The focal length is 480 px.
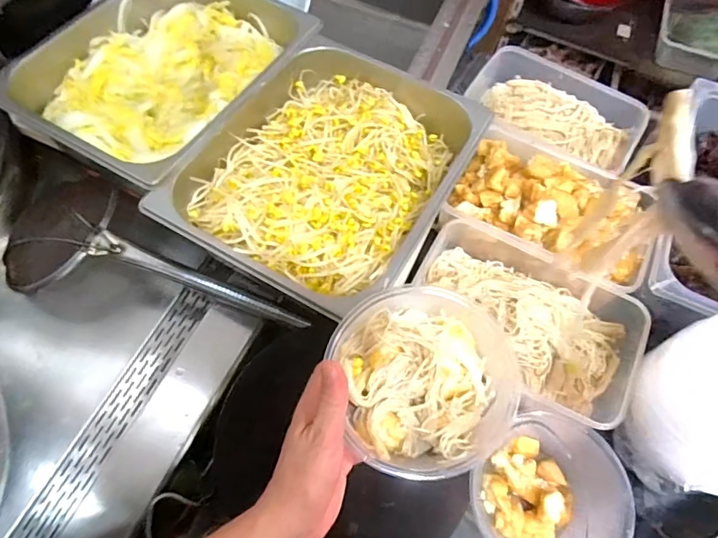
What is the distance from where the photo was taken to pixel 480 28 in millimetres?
1488

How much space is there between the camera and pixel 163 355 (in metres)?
0.580

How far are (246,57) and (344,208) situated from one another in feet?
0.831

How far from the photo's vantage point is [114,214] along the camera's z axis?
0.563 metres

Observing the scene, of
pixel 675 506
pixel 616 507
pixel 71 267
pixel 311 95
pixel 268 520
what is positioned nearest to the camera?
pixel 268 520

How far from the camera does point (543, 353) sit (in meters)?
0.515

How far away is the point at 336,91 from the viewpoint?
1.998 feet

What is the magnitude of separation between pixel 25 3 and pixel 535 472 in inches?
29.96

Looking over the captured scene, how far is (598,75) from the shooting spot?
1.706 meters

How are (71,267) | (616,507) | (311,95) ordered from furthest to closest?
(311,95)
(71,267)
(616,507)

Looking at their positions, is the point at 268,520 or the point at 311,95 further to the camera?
the point at 311,95

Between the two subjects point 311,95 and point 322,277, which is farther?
point 311,95

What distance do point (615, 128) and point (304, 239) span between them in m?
0.474

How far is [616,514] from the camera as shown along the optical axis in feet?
1.411

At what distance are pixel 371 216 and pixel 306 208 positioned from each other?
0.076 meters

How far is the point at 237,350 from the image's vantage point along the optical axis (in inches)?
21.52

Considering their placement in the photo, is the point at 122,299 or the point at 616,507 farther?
the point at 122,299

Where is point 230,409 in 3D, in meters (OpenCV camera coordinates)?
(-0.137, 0.150, 0.513)

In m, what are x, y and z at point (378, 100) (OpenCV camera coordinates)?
(0.024, -0.208, 0.591)

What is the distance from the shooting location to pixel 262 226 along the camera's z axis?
1.615 feet

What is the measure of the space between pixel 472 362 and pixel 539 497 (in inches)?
7.39

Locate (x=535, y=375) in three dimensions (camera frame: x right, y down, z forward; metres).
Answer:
(0.188, 0.114, 0.515)

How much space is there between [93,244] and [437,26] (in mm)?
640
